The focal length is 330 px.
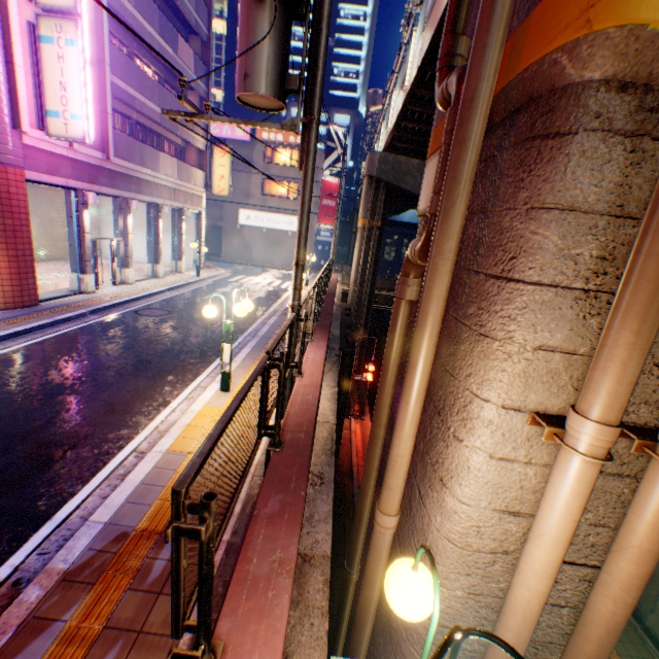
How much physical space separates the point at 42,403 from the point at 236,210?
3070 cm

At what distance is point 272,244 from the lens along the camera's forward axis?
34562 mm

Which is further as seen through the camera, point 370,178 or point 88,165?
point 370,178

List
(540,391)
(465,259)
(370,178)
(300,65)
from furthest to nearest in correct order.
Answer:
(300,65), (370,178), (465,259), (540,391)

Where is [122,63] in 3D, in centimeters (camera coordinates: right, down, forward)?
(-884, -1134, 1404)

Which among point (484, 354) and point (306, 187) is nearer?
point (484, 354)

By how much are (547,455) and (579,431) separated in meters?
0.52

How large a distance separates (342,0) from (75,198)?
61.3 metres

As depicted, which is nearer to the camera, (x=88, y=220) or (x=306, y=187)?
(x=306, y=187)

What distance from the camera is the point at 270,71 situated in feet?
16.0

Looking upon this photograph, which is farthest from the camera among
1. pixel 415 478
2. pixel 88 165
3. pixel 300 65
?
pixel 300 65

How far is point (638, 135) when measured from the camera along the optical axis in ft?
5.55

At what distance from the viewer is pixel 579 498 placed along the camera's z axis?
184 centimetres

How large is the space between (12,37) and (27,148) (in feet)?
9.51

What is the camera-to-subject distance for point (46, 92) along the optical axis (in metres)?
10.6

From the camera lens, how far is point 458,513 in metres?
2.40

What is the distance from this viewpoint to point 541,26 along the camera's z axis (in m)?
1.82

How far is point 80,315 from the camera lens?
460 inches

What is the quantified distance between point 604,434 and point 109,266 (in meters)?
26.1

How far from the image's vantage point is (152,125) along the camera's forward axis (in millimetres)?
18906

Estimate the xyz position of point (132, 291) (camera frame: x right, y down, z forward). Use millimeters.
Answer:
(-9346, -1781, 15617)

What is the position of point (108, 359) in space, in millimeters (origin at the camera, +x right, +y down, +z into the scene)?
(-5928, 815, 8844)

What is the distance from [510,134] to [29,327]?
41.6 feet
